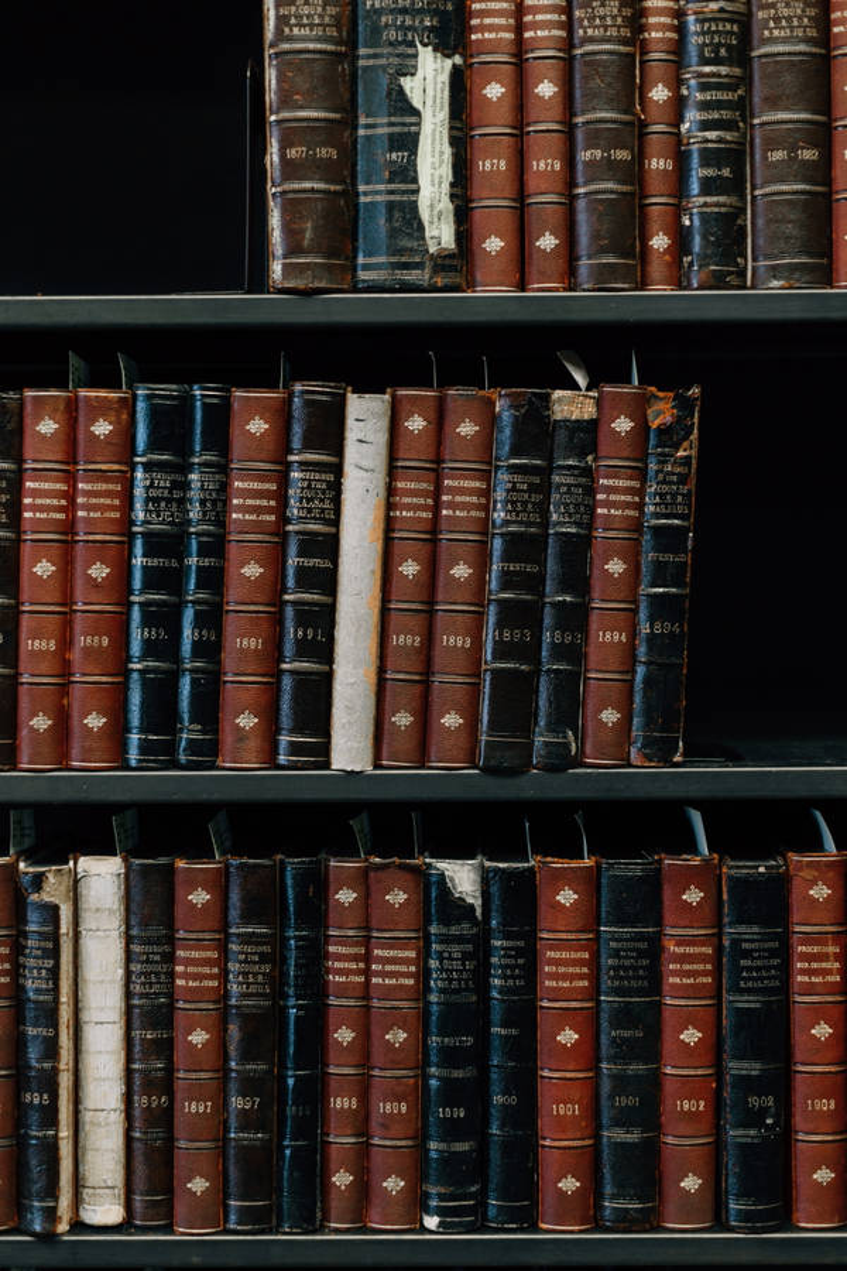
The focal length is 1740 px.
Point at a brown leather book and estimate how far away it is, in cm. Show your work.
Pixel: (614, 574)
Edge pixels: (603, 763), (623, 384)
Span in the image = √((623 - 603)² + (763 - 384)²) = 380 px
Real span ≈ 32.8 cm
Depth = focal length × real span / span in the image = 1740 × 32.8 / 380 = 150.2 cm
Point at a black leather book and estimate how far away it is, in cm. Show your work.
Pixel: (515, 578)
Edge pixels: (504, 770), (527, 389)
Span in the image = √((527 - 504)² + (770 - 389)²) = 382 px
Real span ≈ 33.0 cm
Depth = focal length × real span / span in the image = 1740 × 33.0 / 382 = 150.3 cm
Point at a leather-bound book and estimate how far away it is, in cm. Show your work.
Pixel: (309, 571)
Edge pixels: (301, 766), (318, 384)
Span in the image = √((318 - 301)² + (766 - 384)²) = 382 px
Real span ≈ 32.9 cm
Depth = focal length × real span / span in the image = 1740 × 32.9 / 382 = 149.9 cm
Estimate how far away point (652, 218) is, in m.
1.50
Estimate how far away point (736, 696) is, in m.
1.87
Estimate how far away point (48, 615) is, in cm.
150.2
